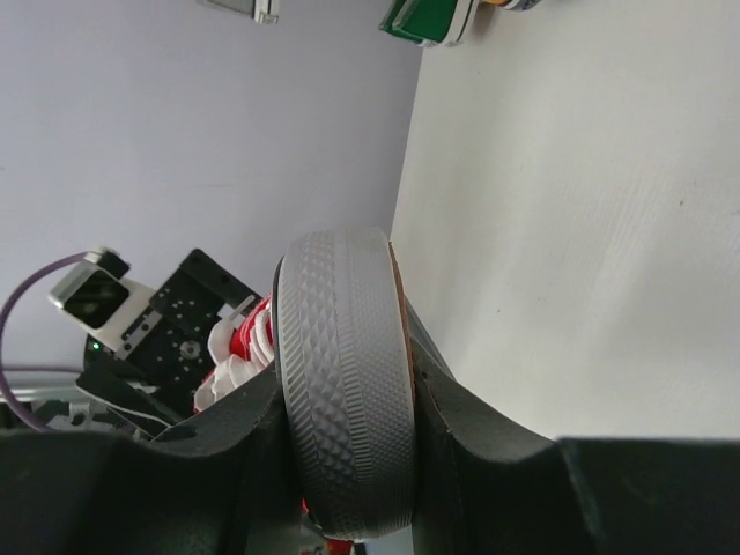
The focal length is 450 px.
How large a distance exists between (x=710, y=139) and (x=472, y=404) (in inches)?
10.79

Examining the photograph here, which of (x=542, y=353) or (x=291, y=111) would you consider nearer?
(x=542, y=353)

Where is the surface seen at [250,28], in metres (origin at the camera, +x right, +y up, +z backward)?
(-0.182, 0.386, -0.684)

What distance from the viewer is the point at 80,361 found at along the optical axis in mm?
893

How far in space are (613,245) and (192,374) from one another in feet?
1.13

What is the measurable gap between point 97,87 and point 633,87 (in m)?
0.71

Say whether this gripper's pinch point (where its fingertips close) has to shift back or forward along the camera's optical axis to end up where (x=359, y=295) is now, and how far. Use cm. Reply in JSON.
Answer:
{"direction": "back", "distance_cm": 5.2}

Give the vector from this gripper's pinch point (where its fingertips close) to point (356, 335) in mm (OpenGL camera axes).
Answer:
(1, 9, 57)

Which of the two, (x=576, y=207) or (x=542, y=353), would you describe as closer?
(x=576, y=207)

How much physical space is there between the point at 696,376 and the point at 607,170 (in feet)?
0.52

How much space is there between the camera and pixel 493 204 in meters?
0.50

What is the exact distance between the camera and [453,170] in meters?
0.60

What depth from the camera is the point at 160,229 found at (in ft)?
2.62

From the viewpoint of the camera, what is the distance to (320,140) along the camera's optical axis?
0.79 metres

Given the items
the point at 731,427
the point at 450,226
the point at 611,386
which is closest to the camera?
the point at 731,427

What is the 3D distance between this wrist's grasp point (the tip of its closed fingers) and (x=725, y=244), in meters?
0.23

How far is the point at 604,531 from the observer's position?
0.03 metres

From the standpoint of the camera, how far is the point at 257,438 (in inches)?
2.72

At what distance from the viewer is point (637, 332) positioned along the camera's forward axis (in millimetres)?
310

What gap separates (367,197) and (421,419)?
0.79 m

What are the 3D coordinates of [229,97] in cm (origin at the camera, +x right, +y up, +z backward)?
(-22.6, 29.5, -72.4)

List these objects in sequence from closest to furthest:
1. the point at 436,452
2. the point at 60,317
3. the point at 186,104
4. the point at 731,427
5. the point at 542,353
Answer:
the point at 436,452, the point at 731,427, the point at 542,353, the point at 186,104, the point at 60,317

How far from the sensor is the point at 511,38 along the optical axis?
1.531ft

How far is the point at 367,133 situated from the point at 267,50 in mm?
208

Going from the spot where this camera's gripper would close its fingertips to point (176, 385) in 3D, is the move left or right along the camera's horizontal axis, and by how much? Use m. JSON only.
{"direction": "left", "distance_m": 0.154}

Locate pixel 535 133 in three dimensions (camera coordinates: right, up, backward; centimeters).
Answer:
(15.7, 13.9, -42.5)

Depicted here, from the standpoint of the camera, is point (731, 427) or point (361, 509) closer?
point (361, 509)
